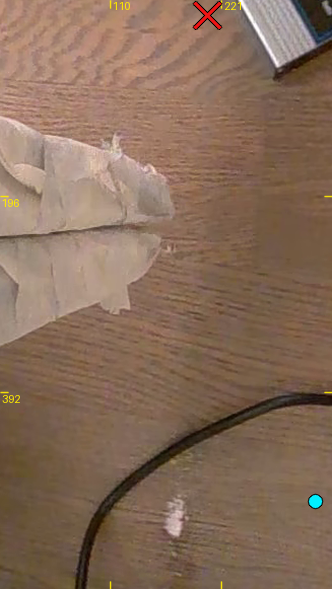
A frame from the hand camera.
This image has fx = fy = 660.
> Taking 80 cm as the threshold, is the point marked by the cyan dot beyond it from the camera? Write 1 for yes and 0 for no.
0
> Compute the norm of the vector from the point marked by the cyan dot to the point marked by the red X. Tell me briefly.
Straight line: 38.2 cm.
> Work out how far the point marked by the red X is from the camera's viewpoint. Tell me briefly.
Approximately 49.0 cm.
